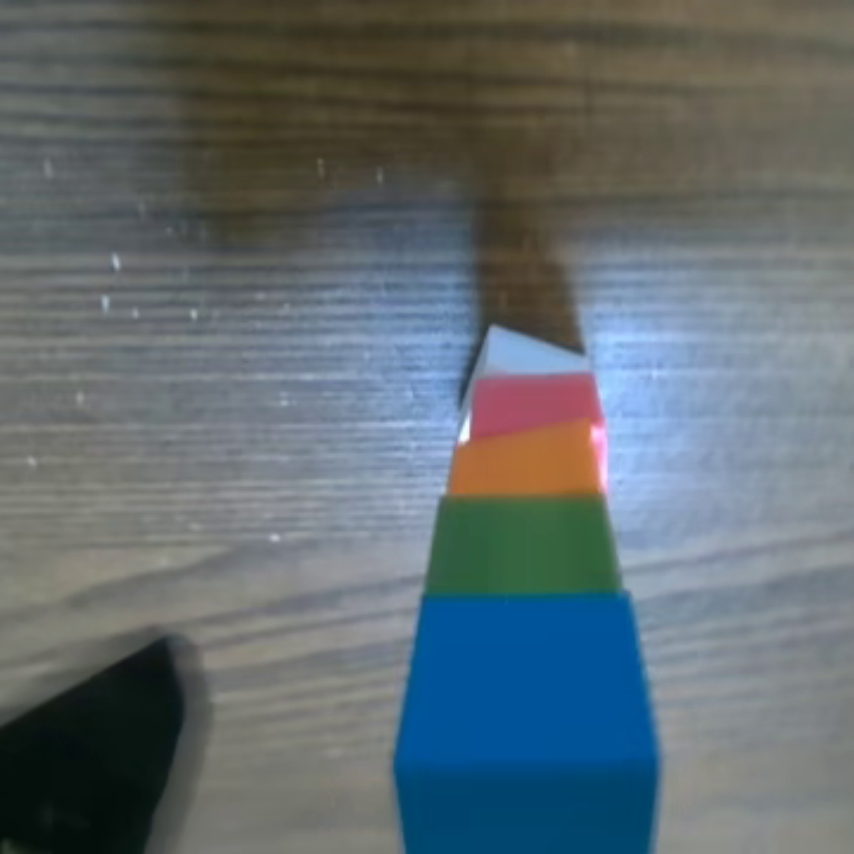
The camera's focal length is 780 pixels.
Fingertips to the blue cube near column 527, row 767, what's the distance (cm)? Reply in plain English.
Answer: The blue cube near column 527, row 767 lies roughly 1.7 cm from the fingertips.
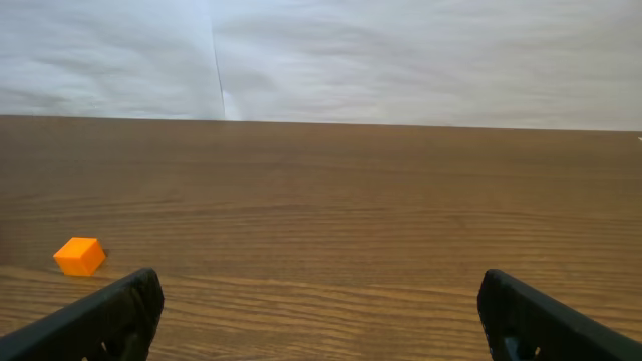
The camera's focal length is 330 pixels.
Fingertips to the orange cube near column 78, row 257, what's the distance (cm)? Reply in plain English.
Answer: The orange cube near column 78, row 257 lies roughly 30.8 cm from the fingertips.
